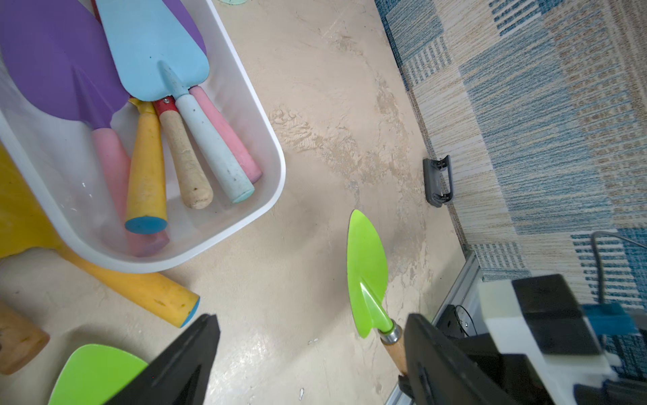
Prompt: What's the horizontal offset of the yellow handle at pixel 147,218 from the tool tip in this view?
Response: 116 millimeters to the left

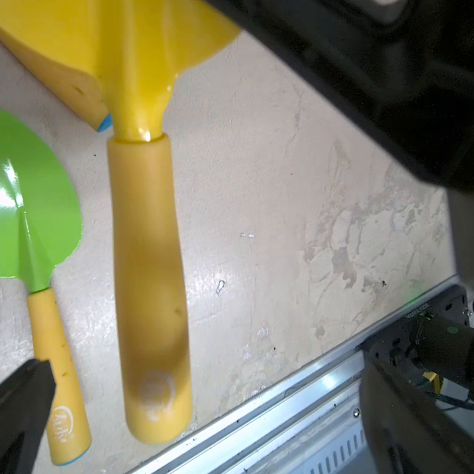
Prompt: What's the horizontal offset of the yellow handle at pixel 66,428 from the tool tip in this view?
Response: 88 millimeters to the left

